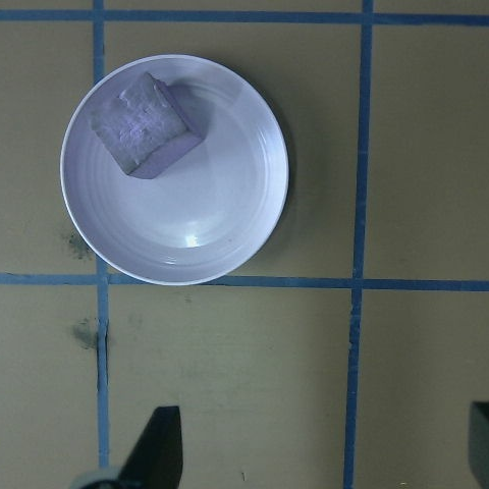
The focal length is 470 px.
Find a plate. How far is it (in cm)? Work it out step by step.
Position in the image: (183, 226)
Edges: (174, 55), (174, 284)
Size in pixels = 284 − 55 = 229 px
Actual size ≈ 19.8 cm
Depth = focal length × actual size ÷ size in pixels = 470 × 19.8 ÷ 229 = 40.6 cm
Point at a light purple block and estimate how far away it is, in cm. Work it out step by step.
Position in the image: (143, 126)
Edges: (120, 93), (172, 163)
Size in pixels = √((172 − 120)² + (163 − 93)²) = 87 px
Actual size ≈ 7.1 cm
Depth = focal length × actual size ÷ size in pixels = 470 × 7.1 ÷ 87 = 38.4 cm
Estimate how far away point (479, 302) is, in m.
0.44
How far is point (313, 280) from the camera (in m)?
0.44
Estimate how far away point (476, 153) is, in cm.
43.0
